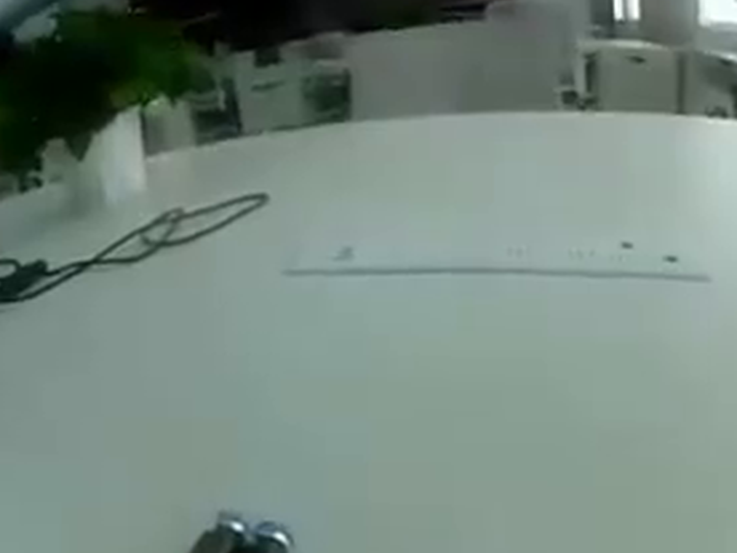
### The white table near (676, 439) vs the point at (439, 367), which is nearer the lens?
white table near (676, 439)

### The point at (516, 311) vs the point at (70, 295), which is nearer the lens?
point at (516, 311)

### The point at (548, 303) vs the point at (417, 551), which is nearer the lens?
point at (417, 551)

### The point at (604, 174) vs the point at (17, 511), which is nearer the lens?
point at (17, 511)

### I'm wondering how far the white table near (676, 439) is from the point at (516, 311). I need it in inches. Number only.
5.0

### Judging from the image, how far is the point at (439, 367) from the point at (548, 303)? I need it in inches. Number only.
3.3

